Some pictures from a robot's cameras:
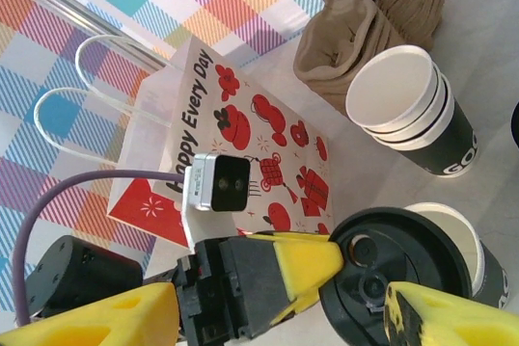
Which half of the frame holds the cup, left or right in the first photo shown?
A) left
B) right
B) right
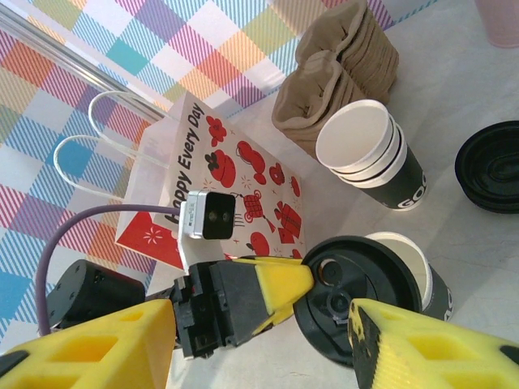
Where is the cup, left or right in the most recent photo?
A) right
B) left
A) right
